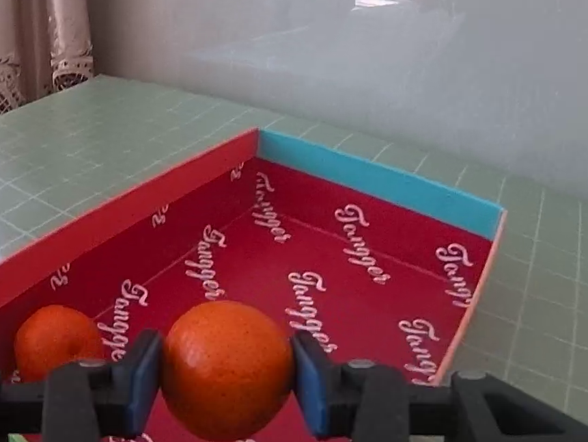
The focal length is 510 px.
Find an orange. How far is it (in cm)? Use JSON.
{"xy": [229, 366], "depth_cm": 11.1}
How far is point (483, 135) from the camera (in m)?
0.433
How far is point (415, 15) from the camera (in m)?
0.425
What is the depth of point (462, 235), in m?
0.261
